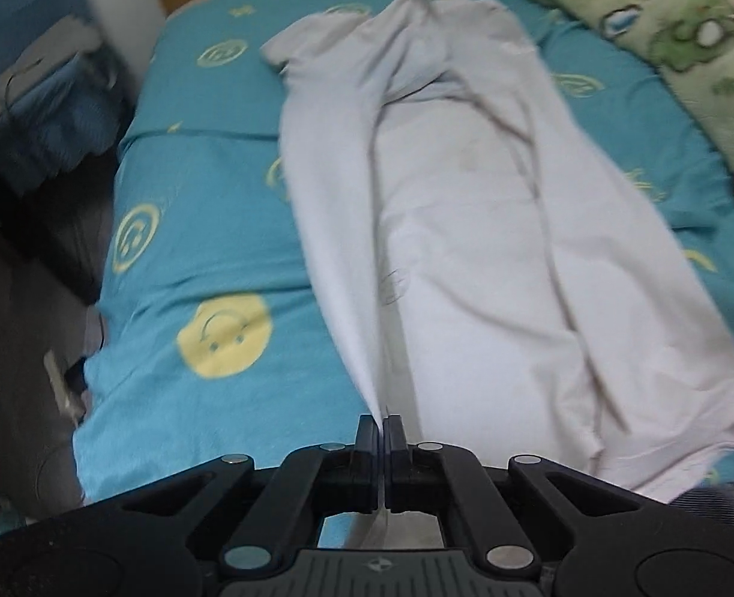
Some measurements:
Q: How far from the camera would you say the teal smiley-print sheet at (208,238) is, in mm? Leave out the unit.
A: 371
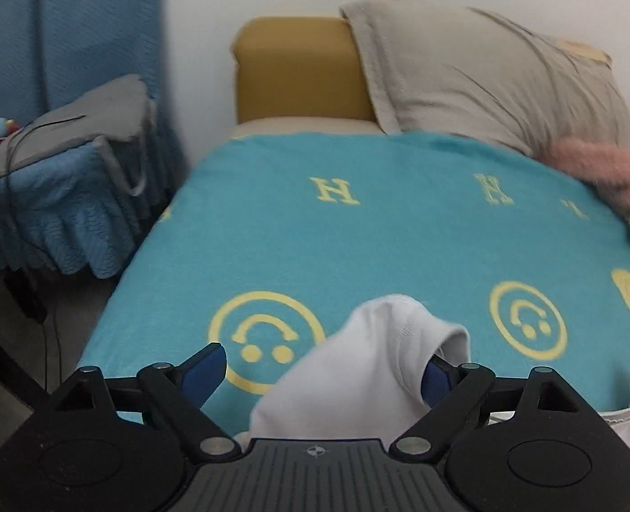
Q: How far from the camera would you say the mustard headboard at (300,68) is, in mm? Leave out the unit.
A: 496
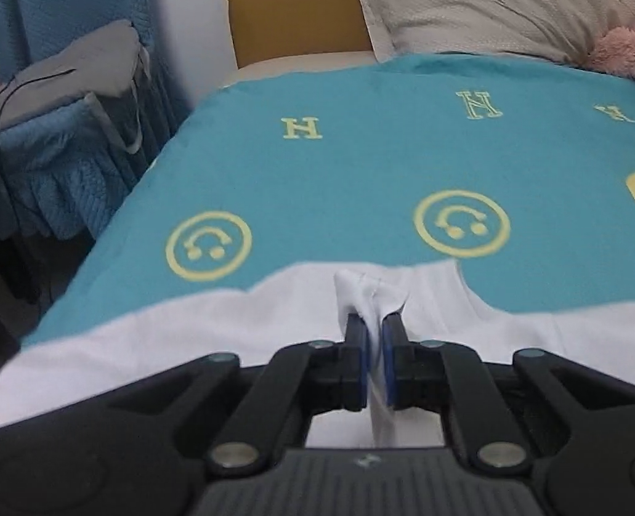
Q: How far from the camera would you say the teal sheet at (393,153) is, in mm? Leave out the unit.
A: 418
